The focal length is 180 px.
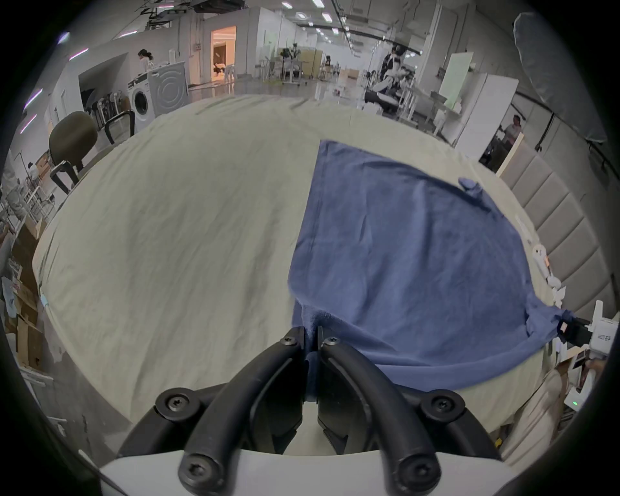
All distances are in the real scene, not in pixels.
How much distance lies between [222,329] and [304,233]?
0.147 m

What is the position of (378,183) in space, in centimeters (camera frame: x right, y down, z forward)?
(12.7, -12.1, 31.2)

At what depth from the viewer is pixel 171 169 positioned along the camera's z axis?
11.02 inches

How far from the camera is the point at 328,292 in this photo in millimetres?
191

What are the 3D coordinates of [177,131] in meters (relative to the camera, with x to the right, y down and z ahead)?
(-0.409, -0.361, 0.391)

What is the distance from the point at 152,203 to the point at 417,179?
0.513 metres

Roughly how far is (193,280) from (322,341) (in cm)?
16.3

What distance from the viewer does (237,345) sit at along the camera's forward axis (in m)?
0.150

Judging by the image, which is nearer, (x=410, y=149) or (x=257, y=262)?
(x=257, y=262)

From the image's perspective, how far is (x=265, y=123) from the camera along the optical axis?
0.441 m

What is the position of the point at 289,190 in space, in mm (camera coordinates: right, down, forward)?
(-33, -93, 278)

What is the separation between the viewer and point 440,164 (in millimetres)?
501

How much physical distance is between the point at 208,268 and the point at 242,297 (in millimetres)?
54

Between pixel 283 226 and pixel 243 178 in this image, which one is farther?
pixel 243 178

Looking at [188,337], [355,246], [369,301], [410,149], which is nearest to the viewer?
[188,337]

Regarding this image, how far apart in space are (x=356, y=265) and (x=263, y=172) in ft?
0.730

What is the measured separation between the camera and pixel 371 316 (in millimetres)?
179

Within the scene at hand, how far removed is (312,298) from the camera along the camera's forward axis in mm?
185

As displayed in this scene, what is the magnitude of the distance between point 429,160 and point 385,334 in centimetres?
61.3

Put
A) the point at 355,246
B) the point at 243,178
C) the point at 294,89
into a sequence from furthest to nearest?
the point at 294,89, the point at 243,178, the point at 355,246

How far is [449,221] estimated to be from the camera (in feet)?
0.920

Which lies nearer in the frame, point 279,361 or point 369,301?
point 279,361

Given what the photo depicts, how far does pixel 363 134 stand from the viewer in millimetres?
499
